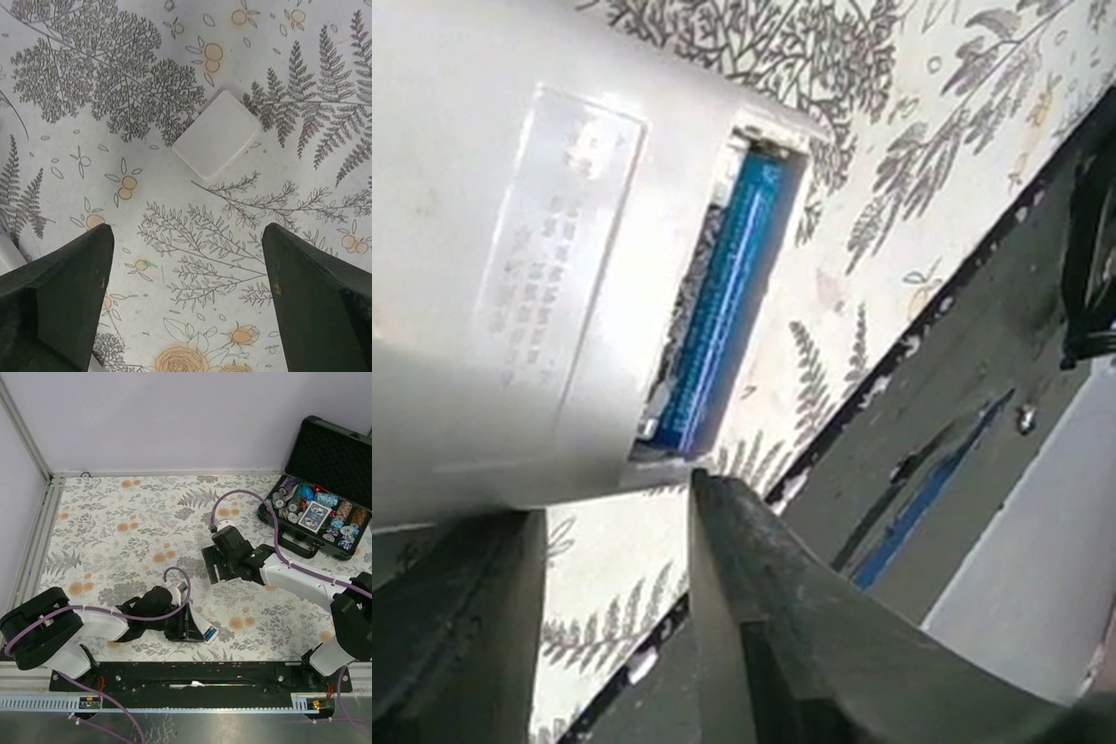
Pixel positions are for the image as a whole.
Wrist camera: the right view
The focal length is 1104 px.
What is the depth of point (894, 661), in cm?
8.2
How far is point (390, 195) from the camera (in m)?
0.091
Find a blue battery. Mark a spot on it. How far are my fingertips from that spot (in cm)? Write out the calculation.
Where the fingertips would meet: at (611, 500), depth ~ 14.9 cm
Blue battery: at (723, 300), depth ~ 14.9 cm
Ahead = object depth - fingertip depth = 14.9 - 14.9 = 0.0 cm
Right of the fingertips ~ 1.5 cm
Down from the fingertips ~ -2.7 cm
Total distance = sqrt(ahead**2 + right**2 + down**2) = sqrt(0.0**2 + 1.5**2 + (-2.7)**2) = 3.1 cm
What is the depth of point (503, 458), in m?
0.118
